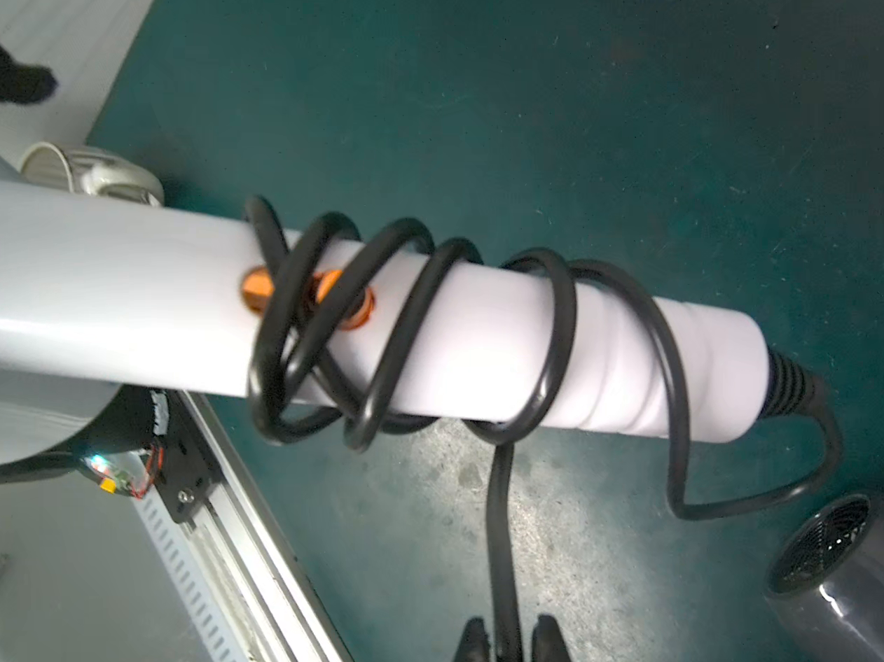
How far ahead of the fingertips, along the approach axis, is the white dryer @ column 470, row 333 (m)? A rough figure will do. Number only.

0.03

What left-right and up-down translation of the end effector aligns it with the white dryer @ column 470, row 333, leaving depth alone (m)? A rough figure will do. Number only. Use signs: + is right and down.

(-0.01, -0.05)

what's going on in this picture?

a white hair dryer with its black cord wound around the handle is seen above a dark green surface, with a grey vented thing off to one side and some metal framing and wiring on the other.

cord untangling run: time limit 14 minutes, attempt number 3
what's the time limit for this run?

the time limit is 14 minutes.

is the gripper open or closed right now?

it looks open, with a gap between its two dark fingertips.

